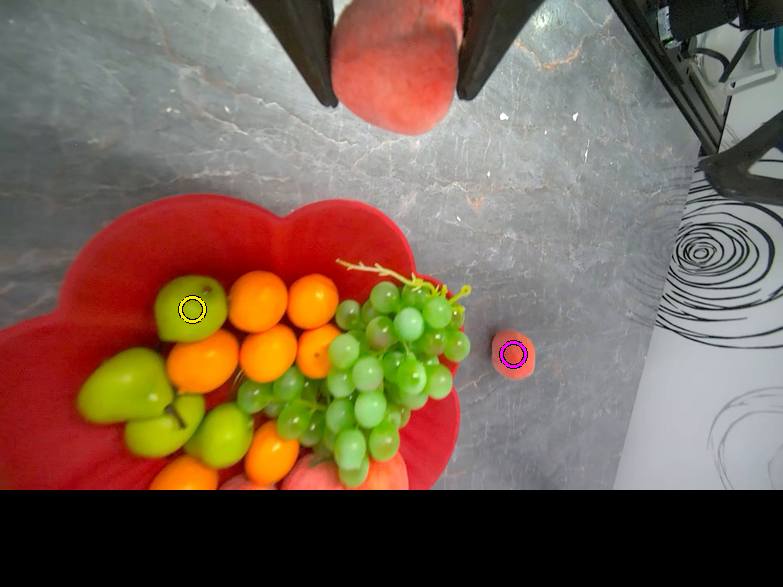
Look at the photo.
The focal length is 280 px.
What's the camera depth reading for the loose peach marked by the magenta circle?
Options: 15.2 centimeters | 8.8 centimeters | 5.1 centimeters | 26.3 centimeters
26.3 centimeters

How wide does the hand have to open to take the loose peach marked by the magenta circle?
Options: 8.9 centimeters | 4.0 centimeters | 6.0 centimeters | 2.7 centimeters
4.0 centimeters

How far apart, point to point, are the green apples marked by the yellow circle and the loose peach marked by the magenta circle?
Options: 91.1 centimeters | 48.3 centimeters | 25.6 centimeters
25.6 centimeters

